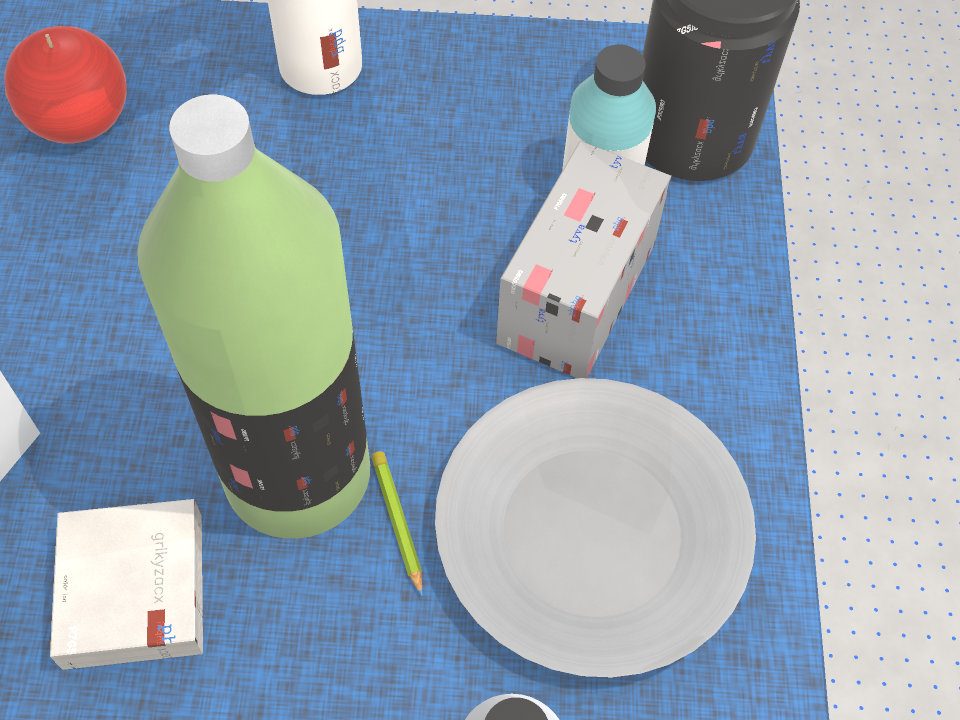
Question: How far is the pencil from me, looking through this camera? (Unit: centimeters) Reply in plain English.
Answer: 71.3 centimeters or so.

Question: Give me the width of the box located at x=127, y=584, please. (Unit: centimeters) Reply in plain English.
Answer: 7.9 centimeters, roughly.

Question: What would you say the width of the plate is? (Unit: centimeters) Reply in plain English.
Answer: My estimate is 18.2 centimeters.

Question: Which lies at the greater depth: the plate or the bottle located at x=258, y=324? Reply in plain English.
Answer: I'd go with the plate.

